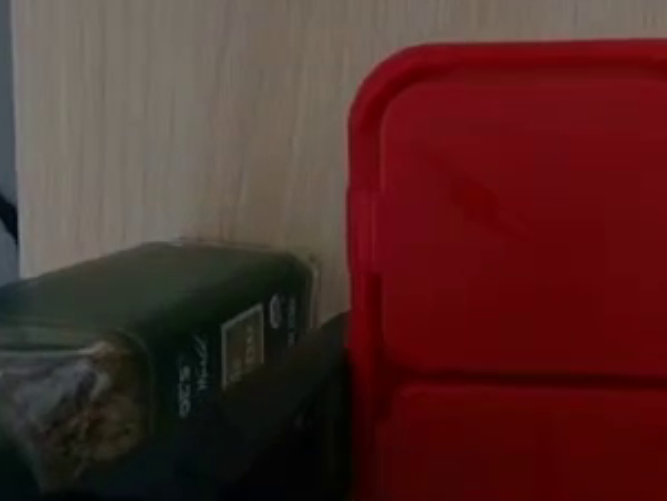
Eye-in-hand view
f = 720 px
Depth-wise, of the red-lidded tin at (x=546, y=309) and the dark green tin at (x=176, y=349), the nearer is the red-lidded tin.
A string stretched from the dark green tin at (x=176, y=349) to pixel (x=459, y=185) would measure 0.055m.
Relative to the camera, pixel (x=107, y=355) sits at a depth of 0.102m.
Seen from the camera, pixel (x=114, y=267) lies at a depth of 0.142m.
